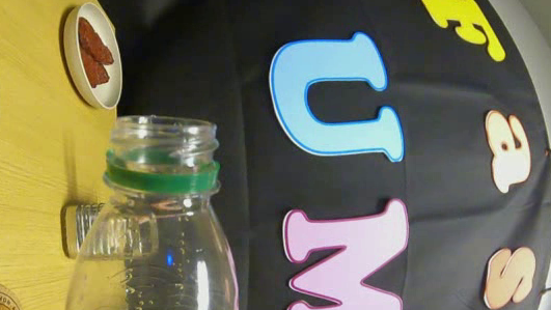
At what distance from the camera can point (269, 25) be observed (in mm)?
776

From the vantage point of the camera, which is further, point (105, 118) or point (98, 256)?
point (105, 118)

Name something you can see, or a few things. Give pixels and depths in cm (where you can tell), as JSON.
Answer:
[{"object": "clear cap", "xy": [80, 229]}, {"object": "open bottle", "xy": [150, 284], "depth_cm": 8.5}, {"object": "small dish", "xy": [92, 56], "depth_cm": 47.9}]

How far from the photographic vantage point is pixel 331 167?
0.709 m

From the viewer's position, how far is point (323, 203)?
0.688m

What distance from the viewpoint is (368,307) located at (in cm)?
65.9

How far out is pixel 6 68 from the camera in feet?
0.861

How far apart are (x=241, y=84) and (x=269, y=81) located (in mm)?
62

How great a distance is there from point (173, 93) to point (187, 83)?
40 millimetres

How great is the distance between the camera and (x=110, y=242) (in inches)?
3.39

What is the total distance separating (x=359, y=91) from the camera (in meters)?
0.765

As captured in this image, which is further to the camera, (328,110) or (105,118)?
(328,110)

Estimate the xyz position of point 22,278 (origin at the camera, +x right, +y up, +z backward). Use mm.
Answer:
(-232, -135, -235)

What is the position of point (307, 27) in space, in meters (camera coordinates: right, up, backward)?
(0.103, 0.355, -0.790)

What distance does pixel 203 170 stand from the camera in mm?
96

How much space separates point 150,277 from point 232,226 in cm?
57.6

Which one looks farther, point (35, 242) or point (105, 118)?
point (105, 118)

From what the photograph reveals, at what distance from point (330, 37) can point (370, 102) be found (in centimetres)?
20.0
